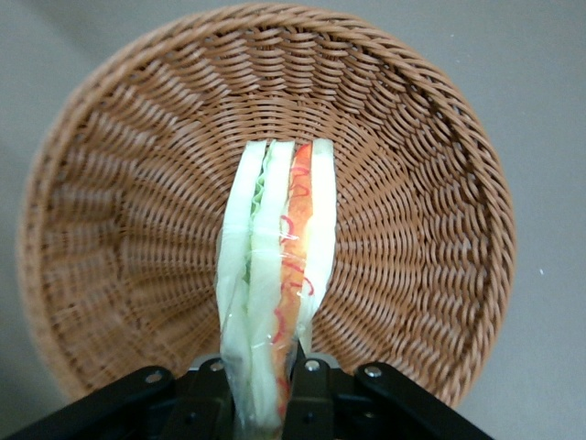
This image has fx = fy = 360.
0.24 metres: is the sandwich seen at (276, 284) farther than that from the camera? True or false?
false

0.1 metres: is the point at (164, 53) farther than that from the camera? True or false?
true

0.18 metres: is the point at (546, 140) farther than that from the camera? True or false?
true

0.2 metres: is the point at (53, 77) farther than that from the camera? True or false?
true

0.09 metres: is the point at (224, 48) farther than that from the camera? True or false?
true

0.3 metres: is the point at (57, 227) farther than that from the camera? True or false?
false

